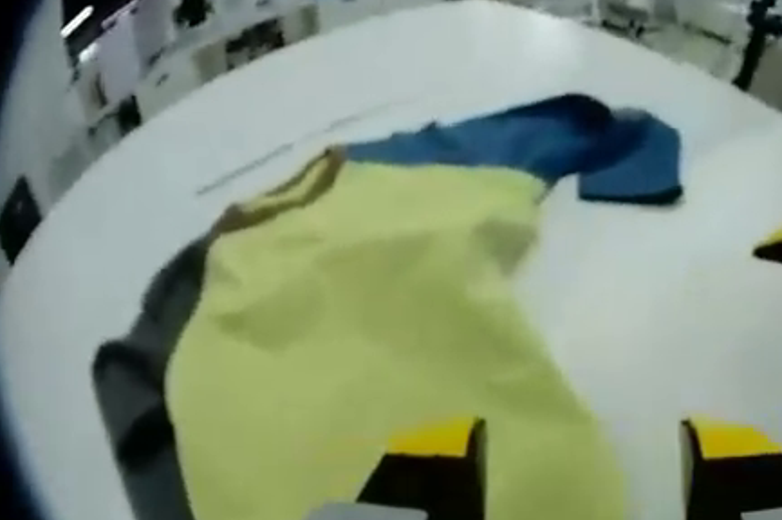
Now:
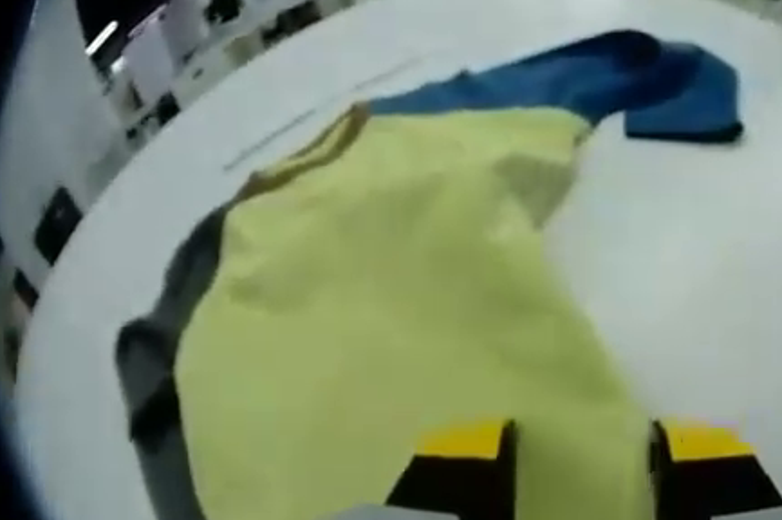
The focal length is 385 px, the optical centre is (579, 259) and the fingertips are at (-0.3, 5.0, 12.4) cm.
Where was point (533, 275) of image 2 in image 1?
[508, 324]
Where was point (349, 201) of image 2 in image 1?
[328, 245]
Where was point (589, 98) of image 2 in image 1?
[547, 160]
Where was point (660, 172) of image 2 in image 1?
[609, 232]
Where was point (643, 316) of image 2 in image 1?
[598, 358]
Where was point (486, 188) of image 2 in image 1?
[456, 242]
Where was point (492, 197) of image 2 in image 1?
[461, 250]
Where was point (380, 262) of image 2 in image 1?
[365, 306]
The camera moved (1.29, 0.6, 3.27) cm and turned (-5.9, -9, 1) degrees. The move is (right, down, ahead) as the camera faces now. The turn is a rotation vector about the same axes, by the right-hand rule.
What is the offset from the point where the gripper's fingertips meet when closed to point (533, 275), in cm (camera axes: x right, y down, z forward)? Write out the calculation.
Match in image 1: (508, 324)
Lens distortion: small
Without the rotation = (508, 324) rotated by (5.9, 9, -1) degrees = (571, 284)
Parallax in x = 571 - 533 = 38 px
Pixels from centre = 571 - 579 = -8 px
Depth = (focal length * move right - pixels from centre * move ahead) / parallax = (385 * 1.29 - (-8) * 3.27) / 38 = (496.65 - (-26.16)) / 38 = 522.81 / 38 = 13.8 cm
Right of the camera = (x - centre x) * depth / focal length = (533 - 579) * 13.8 / 385 = -1.6 cm
Down from the camera = (y - centre y) * depth / focal length = (275 - 259) * 13.8 / 385 = 0.6 cm
Offset = (right, down, depth) - fingertips = (-1.6, 0.6, 13.8) - (-0.3, 5.0, 12.4) = (-1.3, -4.4, 1.4) cm
If I closed now, would that point be between the fingertips? no
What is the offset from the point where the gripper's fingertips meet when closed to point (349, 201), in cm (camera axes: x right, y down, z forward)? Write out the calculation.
Match in image 1: (328, 245)
Lens distortion: too large to triangulate
Depth by eye: about 20.7 cm
Right of the camera: about -14.4 cm
Down from the camera: about -3.7 cm
Offset = (right, down, depth) - fingertips = (-14.4, -3.7, 20.7) - (-0.3, 5.0, 12.4) = (-14.1, -8.7, 8.3) cm
If I closed now, would that point be between the fingertips? no
